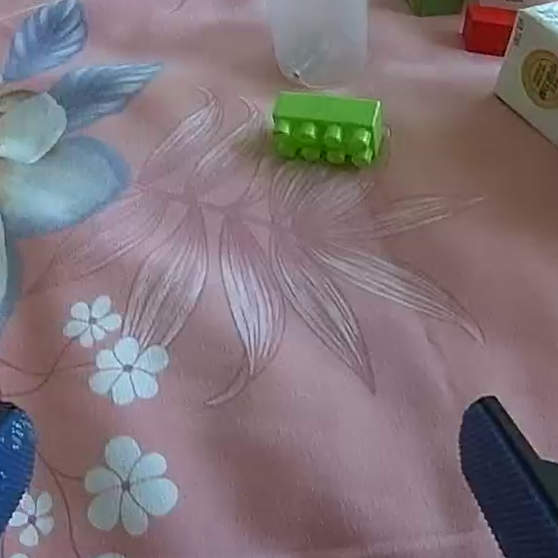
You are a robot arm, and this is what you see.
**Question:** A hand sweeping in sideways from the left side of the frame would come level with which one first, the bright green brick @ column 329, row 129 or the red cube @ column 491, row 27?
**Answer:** the bright green brick

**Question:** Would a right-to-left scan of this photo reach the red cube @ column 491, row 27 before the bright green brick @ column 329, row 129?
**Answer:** yes

